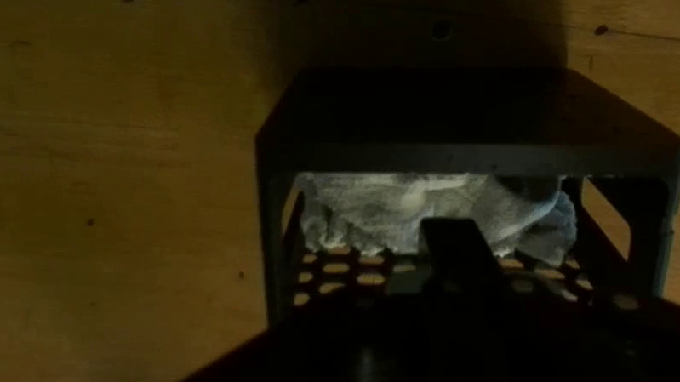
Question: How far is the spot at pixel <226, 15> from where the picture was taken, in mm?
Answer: It's about 313 mm away.

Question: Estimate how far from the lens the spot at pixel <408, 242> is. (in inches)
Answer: Close to 10.3 in.

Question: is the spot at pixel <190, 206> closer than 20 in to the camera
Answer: yes

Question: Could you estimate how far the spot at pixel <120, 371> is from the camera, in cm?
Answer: Around 40.4 cm.

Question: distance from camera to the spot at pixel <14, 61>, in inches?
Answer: Its depth is about 12.9 in.

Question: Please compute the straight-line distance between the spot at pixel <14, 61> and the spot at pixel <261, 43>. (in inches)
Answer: My estimate is 5.3 in.

